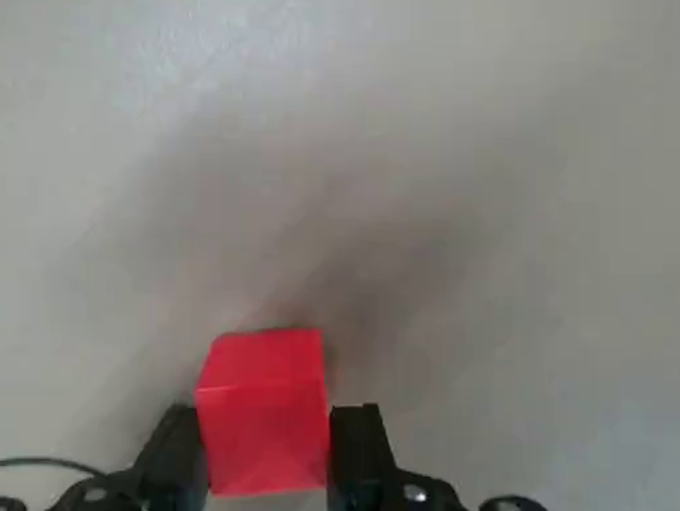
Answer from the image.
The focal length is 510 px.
the red block at (263, 417) width, estimated	3.3 cm
the red block at (263, 417) measured length	4.8 cm
